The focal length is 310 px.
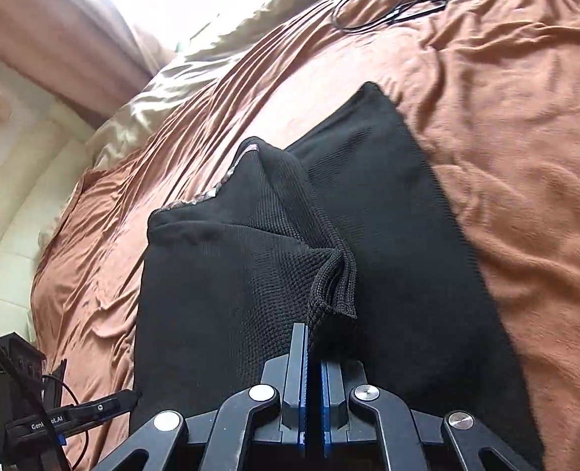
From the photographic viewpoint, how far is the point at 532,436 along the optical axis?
0.249 feet

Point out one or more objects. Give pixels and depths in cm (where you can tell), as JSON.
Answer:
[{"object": "blanket", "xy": [565, 178], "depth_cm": 12.2}, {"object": "thin black cable", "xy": [386, 9]}, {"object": "garment", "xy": [235, 298]}]

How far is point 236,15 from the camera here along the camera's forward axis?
1311 mm

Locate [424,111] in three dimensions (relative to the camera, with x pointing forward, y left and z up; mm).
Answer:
(226, -106, 101)

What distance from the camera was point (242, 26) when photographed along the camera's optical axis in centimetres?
97.2

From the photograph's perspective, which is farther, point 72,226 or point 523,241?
point 72,226

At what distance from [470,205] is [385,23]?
46.7 centimetres

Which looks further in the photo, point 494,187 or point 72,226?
point 72,226

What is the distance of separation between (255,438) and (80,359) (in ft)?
1.82

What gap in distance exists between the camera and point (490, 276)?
12.6 cm

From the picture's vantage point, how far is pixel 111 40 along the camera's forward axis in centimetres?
124.3

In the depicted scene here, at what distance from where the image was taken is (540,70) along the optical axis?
17.2 centimetres

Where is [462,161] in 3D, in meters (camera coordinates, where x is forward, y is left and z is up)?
(0.173, -0.105, 0.048)

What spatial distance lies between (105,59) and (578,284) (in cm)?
195.0

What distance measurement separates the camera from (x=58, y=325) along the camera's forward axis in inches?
28.30

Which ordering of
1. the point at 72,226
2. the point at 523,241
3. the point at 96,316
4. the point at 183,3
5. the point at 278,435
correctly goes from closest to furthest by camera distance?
the point at 278,435 → the point at 523,241 → the point at 96,316 → the point at 72,226 → the point at 183,3

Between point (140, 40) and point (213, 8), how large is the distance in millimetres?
419

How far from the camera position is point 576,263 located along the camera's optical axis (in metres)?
0.10
